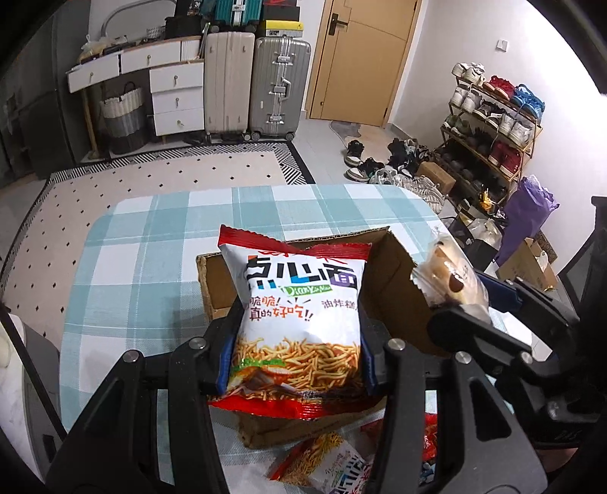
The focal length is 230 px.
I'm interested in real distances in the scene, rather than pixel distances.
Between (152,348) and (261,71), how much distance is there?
149.0 centimetres

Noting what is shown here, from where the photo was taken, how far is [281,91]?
1277 mm

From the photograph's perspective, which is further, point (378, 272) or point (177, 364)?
point (378, 272)

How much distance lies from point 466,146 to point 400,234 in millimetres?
1381

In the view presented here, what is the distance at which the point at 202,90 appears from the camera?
3.771ft

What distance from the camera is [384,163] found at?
1.611 metres

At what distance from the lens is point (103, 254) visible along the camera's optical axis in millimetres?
270

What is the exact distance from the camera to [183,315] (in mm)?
245

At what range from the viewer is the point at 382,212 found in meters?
0.431

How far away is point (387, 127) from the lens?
227.0 cm

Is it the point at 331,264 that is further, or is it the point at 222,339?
the point at 331,264

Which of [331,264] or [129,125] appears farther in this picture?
[129,125]

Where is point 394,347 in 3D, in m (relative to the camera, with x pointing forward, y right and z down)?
(0.075, 0.036, 0.040)

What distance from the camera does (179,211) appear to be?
35.5cm

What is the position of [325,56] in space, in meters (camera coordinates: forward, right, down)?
(1.556, 0.245, -1.573)

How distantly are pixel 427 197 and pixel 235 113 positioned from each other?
1320 mm

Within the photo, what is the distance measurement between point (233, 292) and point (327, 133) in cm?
187.4

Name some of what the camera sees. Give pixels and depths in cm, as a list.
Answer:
- cardboard box (395,281): 24.3 cm
